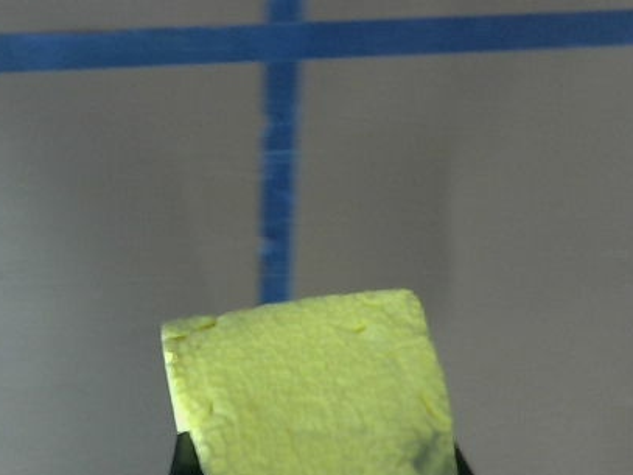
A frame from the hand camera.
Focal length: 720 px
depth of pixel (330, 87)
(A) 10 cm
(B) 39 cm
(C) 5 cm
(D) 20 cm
D
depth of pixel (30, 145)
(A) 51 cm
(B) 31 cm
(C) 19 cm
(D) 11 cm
C
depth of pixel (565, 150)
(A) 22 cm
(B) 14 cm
A
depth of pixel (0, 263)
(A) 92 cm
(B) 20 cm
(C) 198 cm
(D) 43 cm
B
